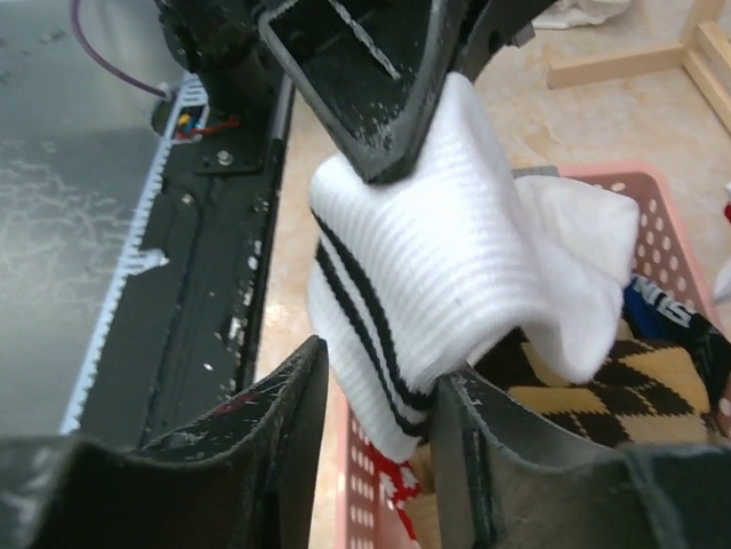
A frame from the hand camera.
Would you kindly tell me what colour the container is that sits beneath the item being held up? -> A pink one.
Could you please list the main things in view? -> In view are a white sock, black gripper parts, a pink basket of clothing, a black rail, a metallic-looking grey surface and some pale wooden pieces.
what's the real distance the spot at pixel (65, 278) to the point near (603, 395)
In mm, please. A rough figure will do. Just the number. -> 438
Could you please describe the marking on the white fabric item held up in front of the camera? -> It has dark parallel stripes running across its ribbed white fabric.
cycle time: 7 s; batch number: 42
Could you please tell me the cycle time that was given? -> The cycle time given is 7 s.
